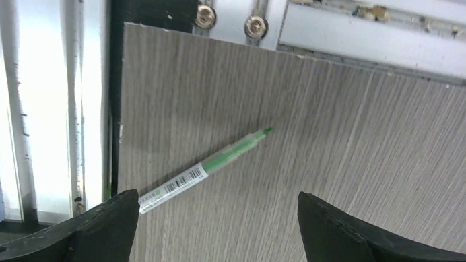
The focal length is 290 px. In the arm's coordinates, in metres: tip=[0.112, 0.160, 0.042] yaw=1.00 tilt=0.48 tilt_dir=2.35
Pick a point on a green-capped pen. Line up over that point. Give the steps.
Green-capped pen: pixel (227, 155)
Where the gripper would land: (212, 172)
Offset right in the picture ~ 0.008 m
Offset up in the picture ~ 0.012 m
Picture right, in the arm's axes = (cos(yaw), sin(yaw)) = (cos(1.00), sin(1.00)) = (0.540, 0.841)
Picture up, in the arm's axes = (-sin(yaw), cos(yaw)) = (-0.841, 0.540)
Move = offset right * picture right + offset up * picture up = 0.008 * (0.540, 0.841) + 0.012 * (-0.841, 0.540) = (-0.006, 0.013) m
Goal = tip + move = (0.112, 0.160) + (-0.006, 0.013) = (0.106, 0.173) m
Length of the move = sqrt((-0.006)**2 + 0.013**2) = 0.014 m
Lined up already (within 0.02 m)? 0.014 < 0.02, so yes
